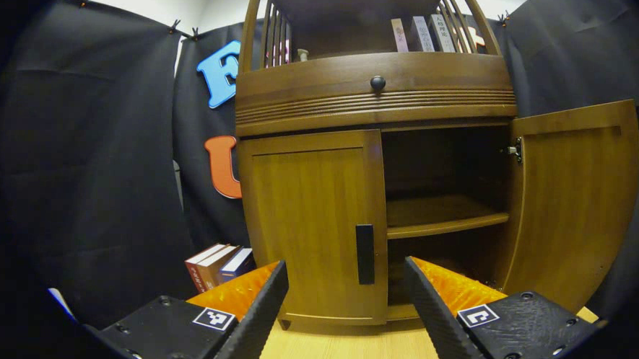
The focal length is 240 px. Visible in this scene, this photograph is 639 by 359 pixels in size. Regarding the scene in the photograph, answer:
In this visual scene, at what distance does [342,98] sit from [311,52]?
494mm

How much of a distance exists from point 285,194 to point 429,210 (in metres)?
0.31

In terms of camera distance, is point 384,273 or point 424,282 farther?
point 384,273

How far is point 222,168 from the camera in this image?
0.92 m

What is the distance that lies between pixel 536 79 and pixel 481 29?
30.15 inches

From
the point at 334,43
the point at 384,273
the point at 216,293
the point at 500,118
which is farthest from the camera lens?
the point at 334,43

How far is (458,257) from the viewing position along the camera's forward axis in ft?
2.02

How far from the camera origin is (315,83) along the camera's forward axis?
0.37 meters

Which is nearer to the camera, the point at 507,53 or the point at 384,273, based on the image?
the point at 384,273

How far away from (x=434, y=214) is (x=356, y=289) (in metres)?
0.24

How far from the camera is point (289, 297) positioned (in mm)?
459

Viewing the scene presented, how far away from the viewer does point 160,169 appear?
0.81 metres

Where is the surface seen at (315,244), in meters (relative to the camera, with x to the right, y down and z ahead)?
(-0.010, 0.139, 0.417)

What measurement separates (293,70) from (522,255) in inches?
23.25

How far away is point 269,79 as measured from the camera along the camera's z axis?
0.39 m

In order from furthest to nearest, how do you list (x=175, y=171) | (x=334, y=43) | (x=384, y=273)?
(x=175, y=171)
(x=334, y=43)
(x=384, y=273)

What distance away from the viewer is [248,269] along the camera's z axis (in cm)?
51.3

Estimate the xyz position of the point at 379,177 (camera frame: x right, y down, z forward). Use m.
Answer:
(0.099, -0.003, 0.372)

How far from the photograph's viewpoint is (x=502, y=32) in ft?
2.19

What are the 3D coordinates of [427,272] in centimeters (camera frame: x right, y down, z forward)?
(6.3, 6.6, 11.9)

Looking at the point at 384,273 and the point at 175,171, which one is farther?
the point at 175,171

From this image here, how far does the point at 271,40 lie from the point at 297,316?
0.80 meters

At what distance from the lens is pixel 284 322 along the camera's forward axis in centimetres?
50.1
